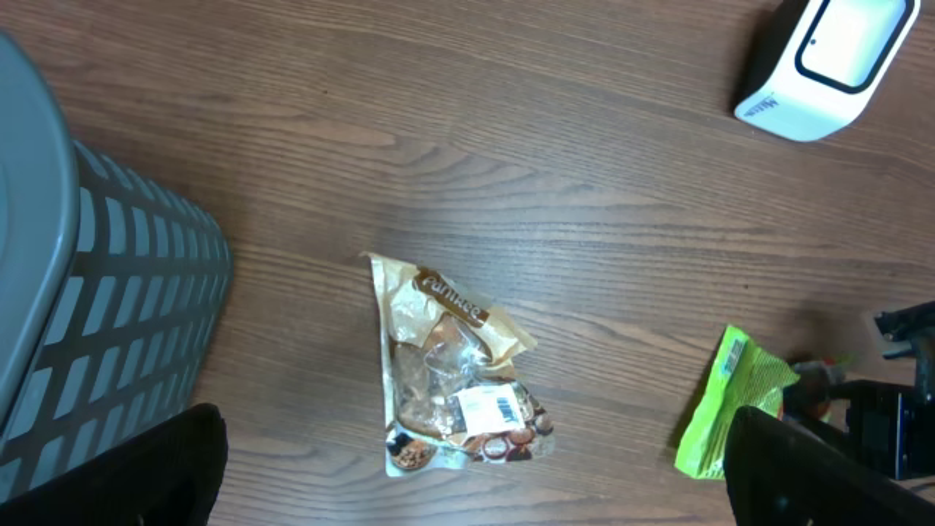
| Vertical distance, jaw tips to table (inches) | 13.2 |
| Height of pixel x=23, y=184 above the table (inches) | 10.4 |
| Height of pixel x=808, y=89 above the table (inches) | 2.5 |
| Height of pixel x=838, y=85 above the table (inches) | 2.6 |
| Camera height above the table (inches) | 16.9 |
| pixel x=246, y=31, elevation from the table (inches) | 0.0 |
